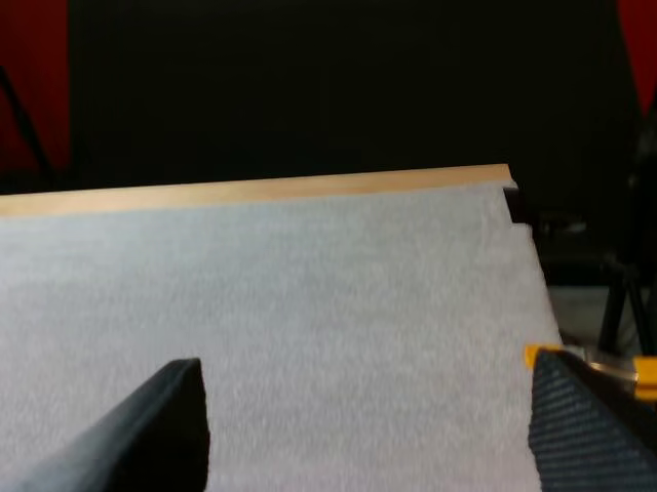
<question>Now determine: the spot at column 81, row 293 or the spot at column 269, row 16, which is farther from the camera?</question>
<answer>For the spot at column 81, row 293 versus the spot at column 269, row 16, the deeper object is the spot at column 269, row 16.</answer>
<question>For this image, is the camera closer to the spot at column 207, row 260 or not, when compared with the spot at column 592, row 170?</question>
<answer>Yes.</answer>
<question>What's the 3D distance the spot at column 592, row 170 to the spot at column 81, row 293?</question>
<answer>The spot at column 81, row 293 lies at a distance from the spot at column 592, row 170 of about 1069mm.</answer>
